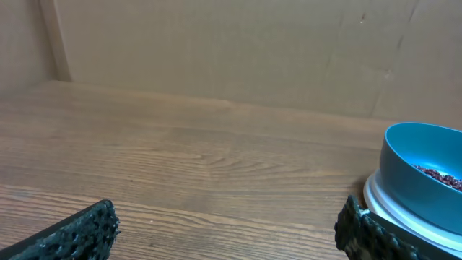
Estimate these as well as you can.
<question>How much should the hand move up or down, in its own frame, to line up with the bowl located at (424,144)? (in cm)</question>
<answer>10.2 cm down</answer>
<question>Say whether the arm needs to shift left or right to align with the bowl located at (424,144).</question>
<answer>right</answer>
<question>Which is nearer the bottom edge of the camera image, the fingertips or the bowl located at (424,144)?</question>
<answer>the fingertips</answer>
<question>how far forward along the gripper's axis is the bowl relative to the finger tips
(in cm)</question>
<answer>about 23.8 cm</answer>
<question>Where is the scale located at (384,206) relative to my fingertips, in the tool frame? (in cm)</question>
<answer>19.6 cm to the right; 14.5 cm down; 15.5 cm forward</answer>
